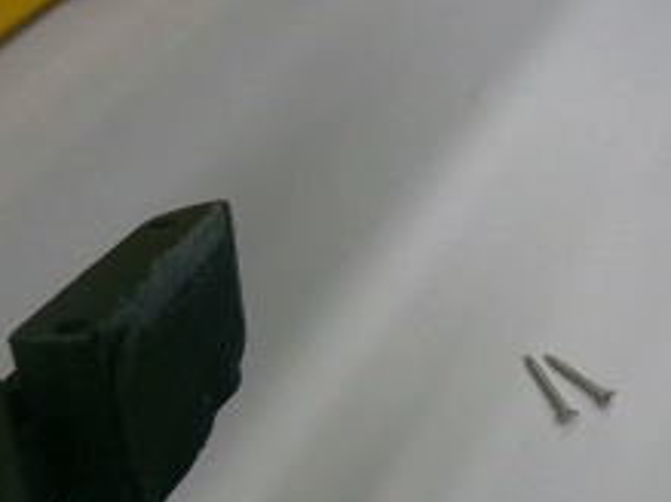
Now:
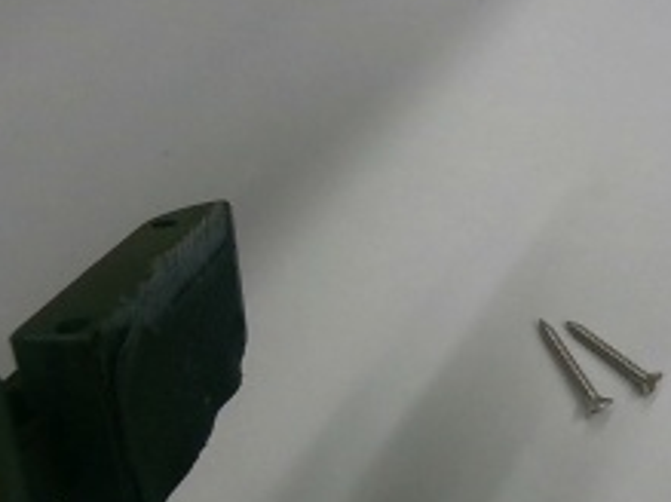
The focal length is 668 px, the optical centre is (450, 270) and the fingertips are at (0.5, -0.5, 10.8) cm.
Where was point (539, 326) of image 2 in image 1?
[525, 359]
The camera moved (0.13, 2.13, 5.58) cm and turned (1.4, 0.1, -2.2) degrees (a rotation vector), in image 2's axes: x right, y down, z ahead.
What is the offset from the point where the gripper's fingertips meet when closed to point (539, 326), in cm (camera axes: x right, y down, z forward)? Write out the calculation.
In image 1: (525, 359)
Lens distortion: small
Without the rotation = (525, 359) rotated by (-1.4, -0.1, 2.2) degrees = (520, 378)
Parallax in y = 378 − 326 = 52 px
Pixels from centre = 378 − 270 = 108 px
Depth = (focal length × move down − pixels from centre × move ahead) ÷ parallax = (668 × 2.13 − 108 × 5.58) ÷ 52 = (1422.84 − 602.64) ÷ 52 = 820.2 ÷ 52 = 15.8 cm
Right of the camera = (x − centre x) × depth ÷ focal length = (539 − 450) × 15.8 ÷ 668 = 2.1 cm
Down from the camera = (y − centre y) × depth ÷ focal length = (326 − 270) × 15.8 ÷ 668 = 1.3 cm
From the fingertips = (right, down, depth) − fingertips = (2.1, 1.3, 15.8) − (0.5, -0.5, 10.8) = (1.6, 1.8, 5.0) cm
Would closing now pinch that exact spot? no
